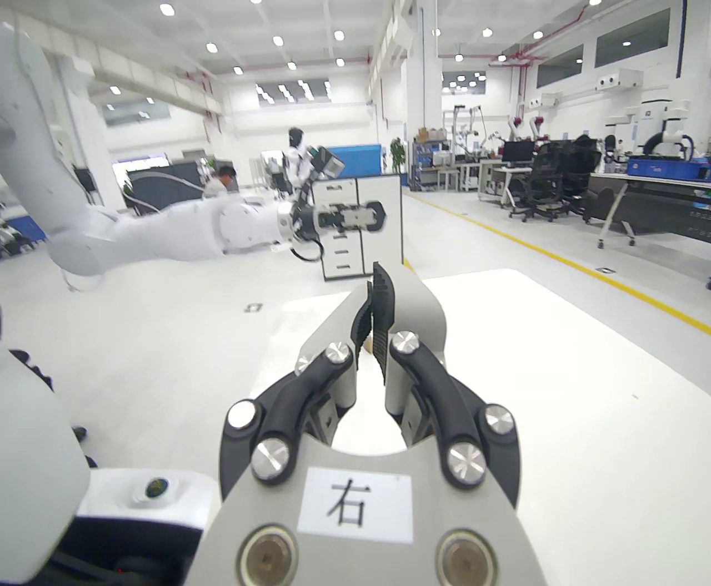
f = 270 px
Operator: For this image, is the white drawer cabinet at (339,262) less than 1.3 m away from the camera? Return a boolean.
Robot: False
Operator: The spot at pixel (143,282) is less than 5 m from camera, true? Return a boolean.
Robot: True
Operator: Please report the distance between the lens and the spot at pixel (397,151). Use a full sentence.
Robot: In this image, the depth of the spot at pixel (397,151) is roughly 6.5 m.
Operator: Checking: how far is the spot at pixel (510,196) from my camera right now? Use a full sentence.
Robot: The depth at the spot at pixel (510,196) is 4.5 m.
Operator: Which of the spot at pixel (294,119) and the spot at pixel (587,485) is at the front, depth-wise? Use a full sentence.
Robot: In the depth comparison of the spot at pixel (294,119) and the spot at pixel (587,485), the closer one is the spot at pixel (587,485).
